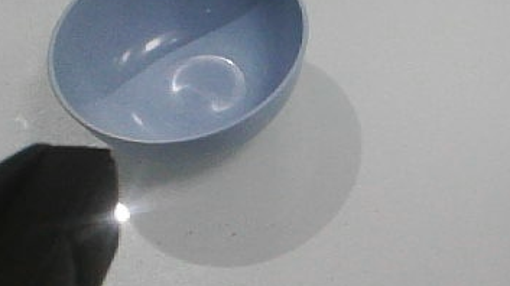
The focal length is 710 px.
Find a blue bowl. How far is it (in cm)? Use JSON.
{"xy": [179, 51], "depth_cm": 42.8}
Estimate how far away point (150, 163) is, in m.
0.389
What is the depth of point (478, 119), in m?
0.396
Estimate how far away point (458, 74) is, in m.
0.416
